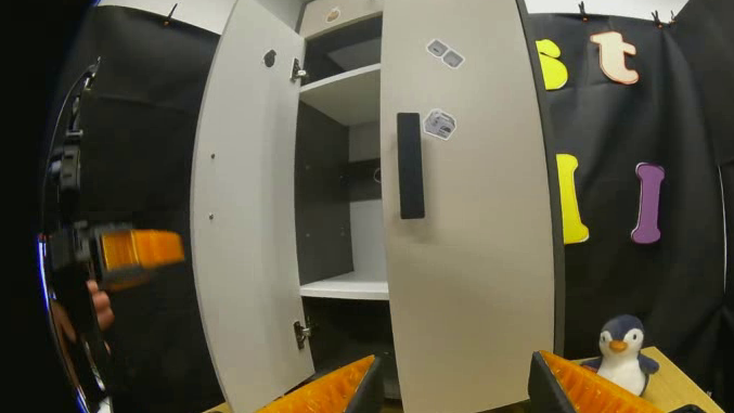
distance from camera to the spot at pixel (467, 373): 362 mm
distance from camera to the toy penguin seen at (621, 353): 385 mm
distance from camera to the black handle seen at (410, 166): 406 mm
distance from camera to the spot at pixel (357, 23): 663 mm
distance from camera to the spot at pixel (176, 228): 809 mm
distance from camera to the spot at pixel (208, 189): 496 mm
